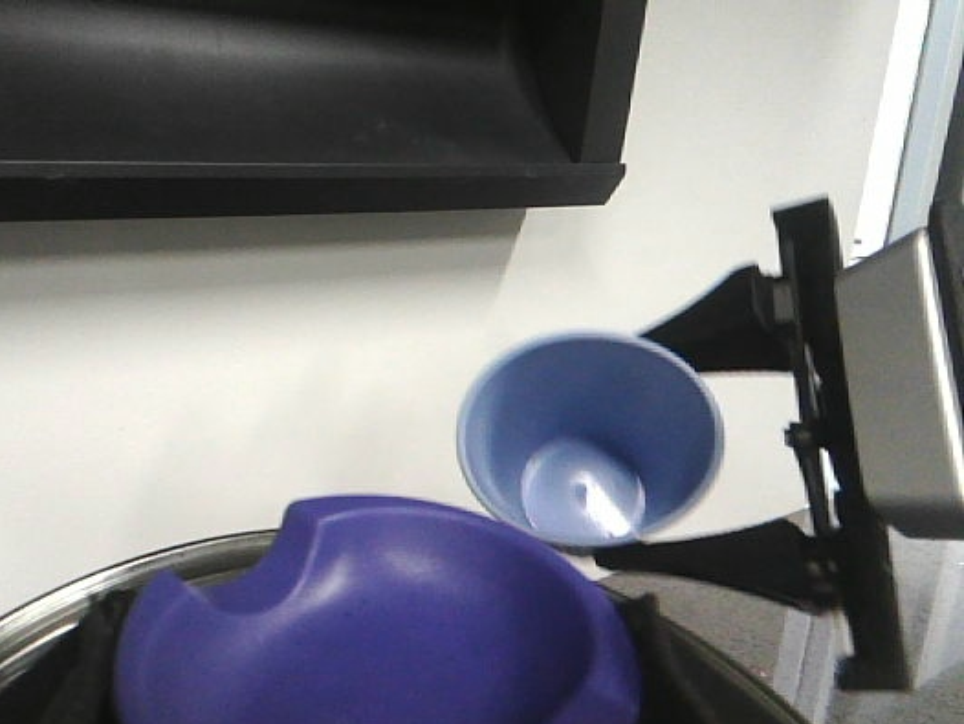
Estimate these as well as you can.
### the pale blue cup seen at x=591, y=442, width
Use centimetres.
roughly 8.8 cm

### Which is nearer to the camera, would you say: the pale blue cup seen at x=591, y=442 or the purple lid knob seen at x=369, y=686?
the purple lid knob

### Distance of the purple lid knob seen at x=369, y=686 relative to the pale blue cup seen at x=591, y=442, in centimetres?
roughly 26.1 cm

